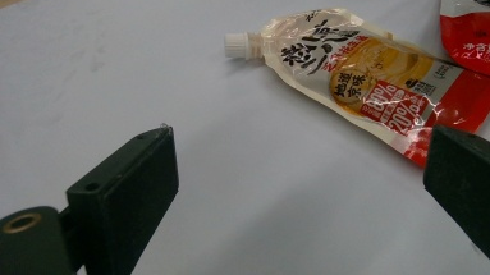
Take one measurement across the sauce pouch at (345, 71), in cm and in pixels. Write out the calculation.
True size ≈ 15.8 cm
Endpoints: (259, 33), (475, 129)
Apparent size = √((475 − 259)² + (129 − 33)²) = 236 px
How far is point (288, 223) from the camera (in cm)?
14.0
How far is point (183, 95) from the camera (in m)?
0.200
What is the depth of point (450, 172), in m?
0.082
